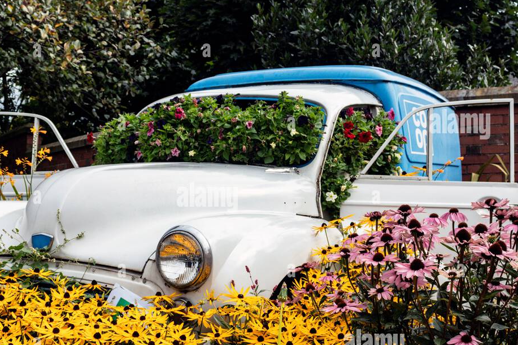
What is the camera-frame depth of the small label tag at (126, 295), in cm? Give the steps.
Opposite edges: (113, 286), (151, 306)
Actual span parallel to the image plane ≈ 19.8 cm
Span in the image = √((151 − 113)² + (306 − 286)²) = 43 px
Focal length ≈ 600 px
Distance = focal length × actual span ÷ span in the image = 600 × 19.8 ÷ 43 = 276.3 cm
